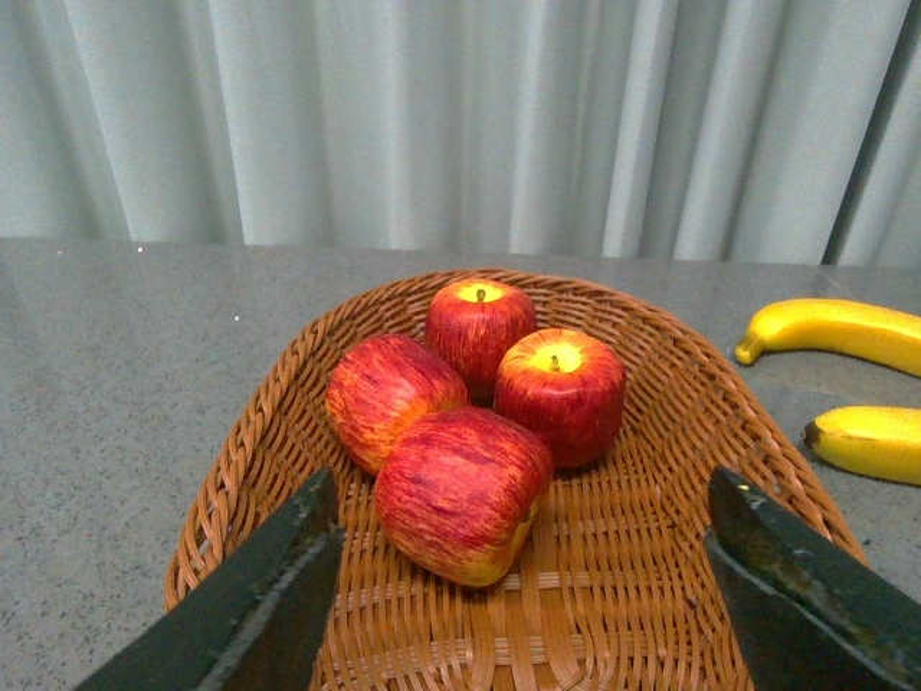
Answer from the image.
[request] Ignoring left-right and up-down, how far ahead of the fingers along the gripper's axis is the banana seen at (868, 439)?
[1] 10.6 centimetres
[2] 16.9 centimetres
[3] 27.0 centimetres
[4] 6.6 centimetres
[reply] [2] 16.9 centimetres
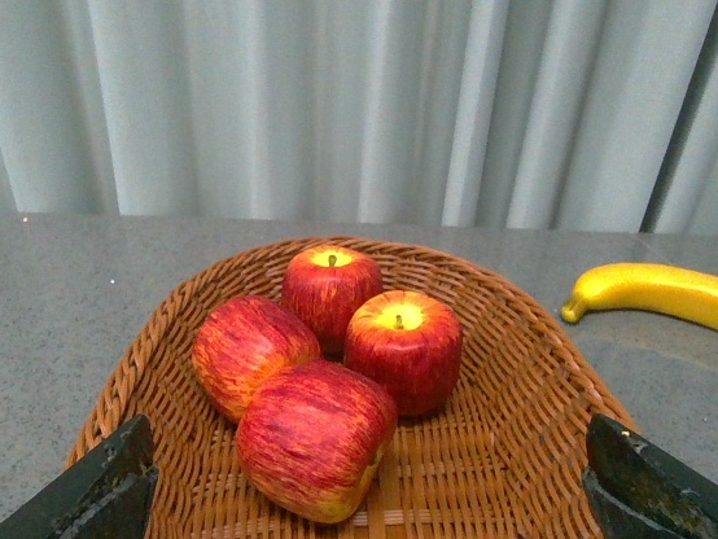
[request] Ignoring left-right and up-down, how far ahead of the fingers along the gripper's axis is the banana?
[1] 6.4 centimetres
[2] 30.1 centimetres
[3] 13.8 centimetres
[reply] [2] 30.1 centimetres
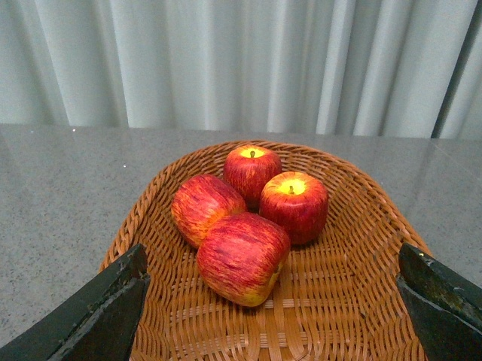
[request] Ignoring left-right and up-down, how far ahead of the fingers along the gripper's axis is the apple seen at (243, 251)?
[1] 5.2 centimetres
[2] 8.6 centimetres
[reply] [2] 8.6 centimetres
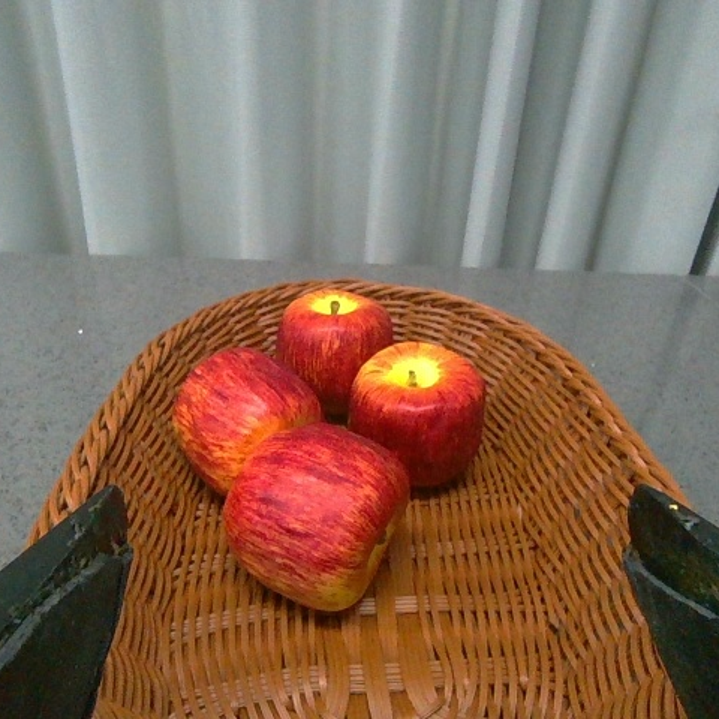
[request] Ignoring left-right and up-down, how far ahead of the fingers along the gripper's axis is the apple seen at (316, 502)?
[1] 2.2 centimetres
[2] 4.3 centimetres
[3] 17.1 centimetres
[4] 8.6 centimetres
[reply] [4] 8.6 centimetres
